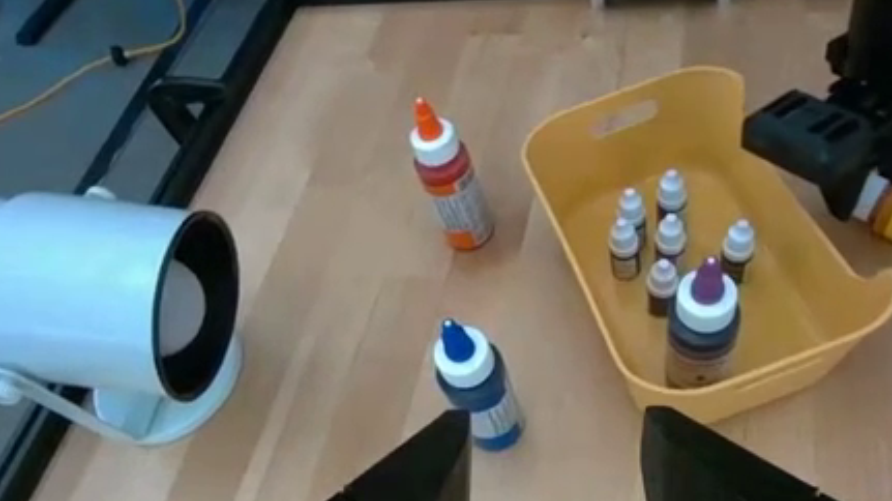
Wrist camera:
Query: Would light from a torch held at the white cylinder at <15, 284> have to travel left or right across the picture to reach the blue bottle at <466, 357>?
1) left
2) right
Result: 2
Query: With the picture turned half a revolution, where would the gripper lie relative to the white cylinder at <15, 284>, right or left?
1) left
2) right
Result: 1
Query: Suppose another picture is butted against this photo's right edge. Is the yellow tray at <659, 127> nearer that shared border than the opposite edge?
1) yes
2) no
Result: 1
